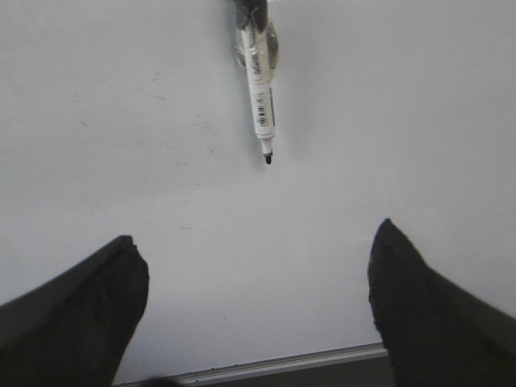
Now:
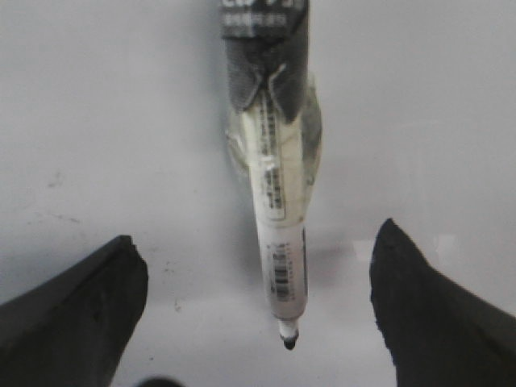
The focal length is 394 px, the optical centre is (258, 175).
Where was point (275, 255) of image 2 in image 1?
[257, 100]
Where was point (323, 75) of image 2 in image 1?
[275, 17]
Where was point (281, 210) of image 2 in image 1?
[259, 75]
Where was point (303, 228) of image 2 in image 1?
[270, 87]
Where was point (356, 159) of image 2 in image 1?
[296, 60]
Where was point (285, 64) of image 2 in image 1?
[253, 2]
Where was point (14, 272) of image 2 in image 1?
[127, 130]
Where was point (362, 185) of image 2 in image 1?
[301, 75]
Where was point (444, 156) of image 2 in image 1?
[340, 57]
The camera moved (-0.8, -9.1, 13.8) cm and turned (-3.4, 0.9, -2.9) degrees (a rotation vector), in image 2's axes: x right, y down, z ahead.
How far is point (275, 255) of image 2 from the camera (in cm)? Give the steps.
Match in image 1: (257, 100)
Lens distortion: small
With the camera's turn undone = (257, 100) rotated by (3.4, -0.9, 2.9) degrees = (255, 75)
Disparity in y = 75 - 255 = -180 px
Pixels from centre = 75 - 175 = -100 px
Depth = (focal length * move down - pixels from centre * move ahead) / disparity = (394 * (-9.1) - (-100) * 13.8) / (-180) = (-3585.4 - (-1380)) / (-180) = -2205.4 / (-180) = 12.3 cm
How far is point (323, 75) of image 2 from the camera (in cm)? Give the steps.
Match in image 1: (275, 17)
Lens distortion: small
With the camera's turn undone = (275, 17) rotated by (3.4, -0.9, 2.9) degrees = (278, -10)
Disparity in y = -10 - 75 = -85 px
Pixels from centre = -10 - 175 = -185 px
Depth = (focal length * move down - pixels from centre * move ahead) / disparity = (394 * (-9.1) - (-185) * 13.8) / (-85) = (-3585.4 - (-2553)) / (-85) = -1032.4 / (-85) = 12.1 cm
